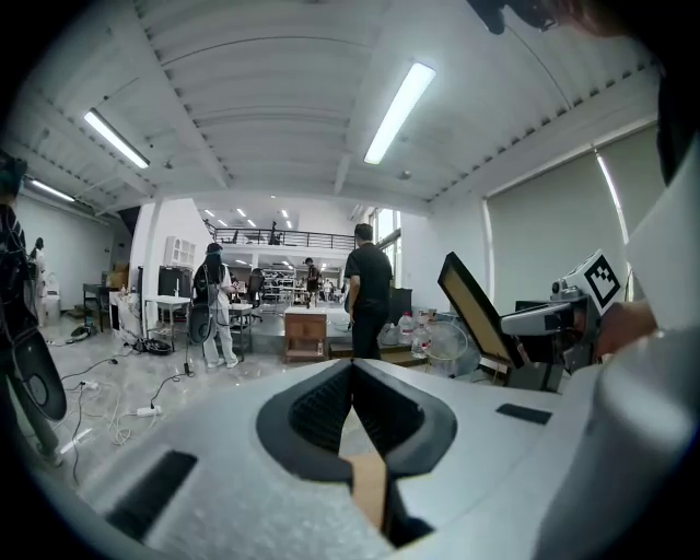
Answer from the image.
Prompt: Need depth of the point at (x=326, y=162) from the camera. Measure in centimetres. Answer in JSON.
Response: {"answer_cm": 212}

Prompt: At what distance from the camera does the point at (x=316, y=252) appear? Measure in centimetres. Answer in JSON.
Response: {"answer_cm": 602}

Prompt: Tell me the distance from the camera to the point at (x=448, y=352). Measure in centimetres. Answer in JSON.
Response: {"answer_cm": 188}

